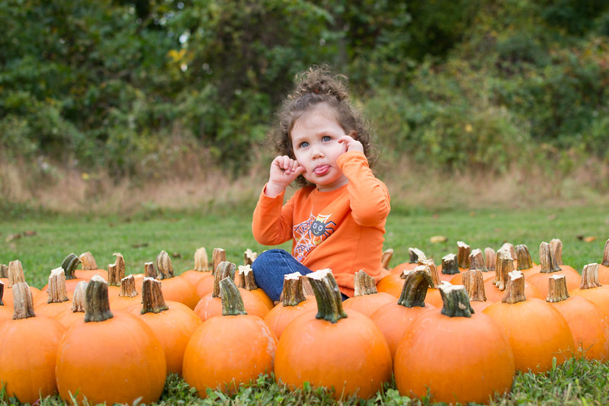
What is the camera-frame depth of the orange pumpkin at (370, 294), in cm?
249.0
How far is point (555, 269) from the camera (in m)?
2.871
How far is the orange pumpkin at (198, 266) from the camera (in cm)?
358.2
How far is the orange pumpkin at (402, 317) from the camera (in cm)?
216.4
